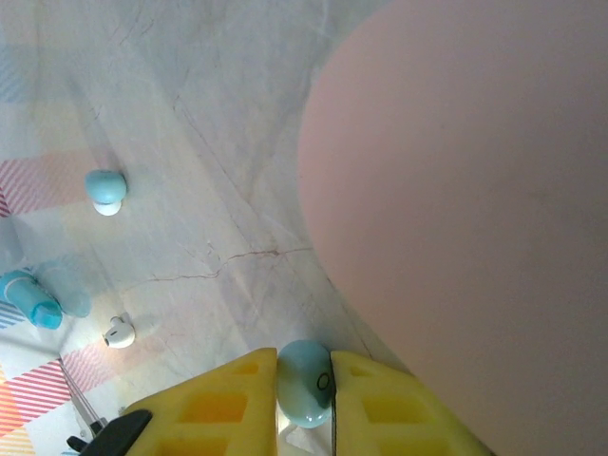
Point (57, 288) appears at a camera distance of 0.416 metres.
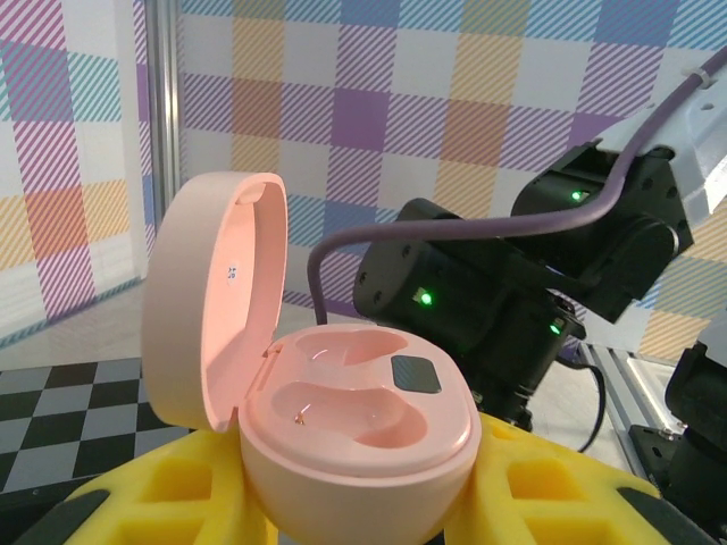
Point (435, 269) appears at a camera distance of 0.212 metres.
